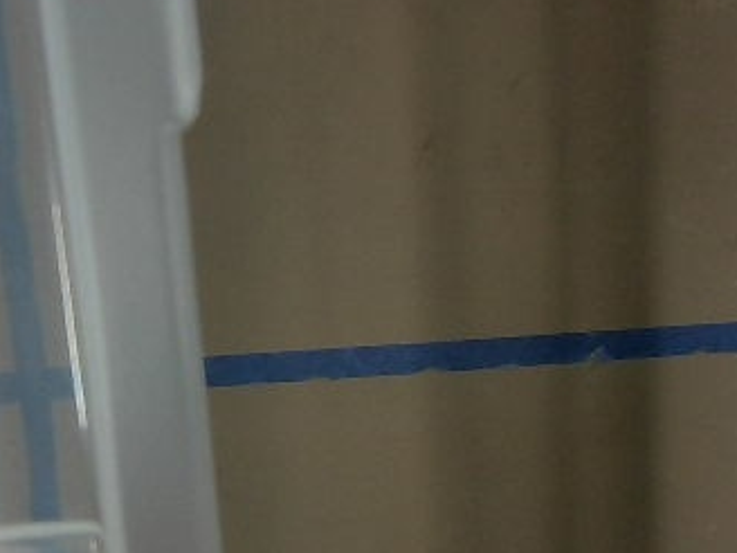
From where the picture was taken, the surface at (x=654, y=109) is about 12.4 inches away.
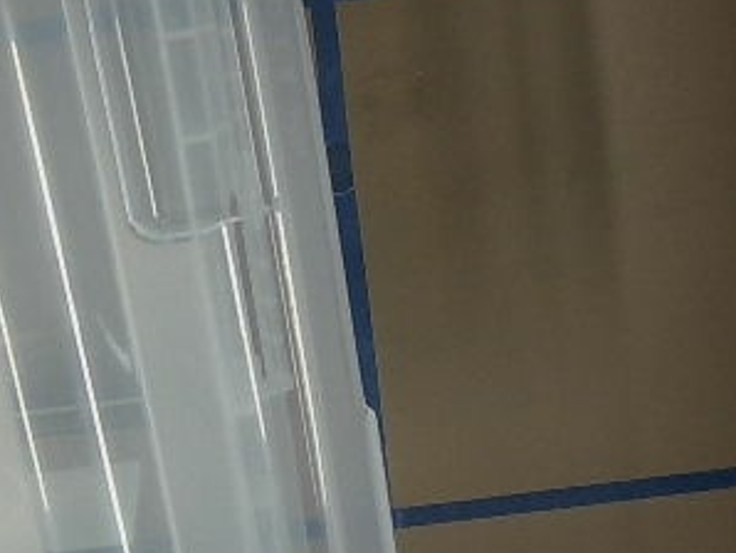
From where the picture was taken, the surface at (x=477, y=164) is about 19.0 inches away.
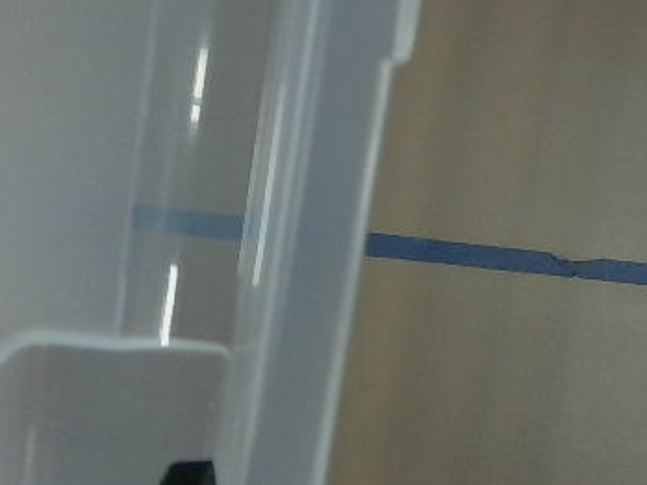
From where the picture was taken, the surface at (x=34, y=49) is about 12.2 inches away.
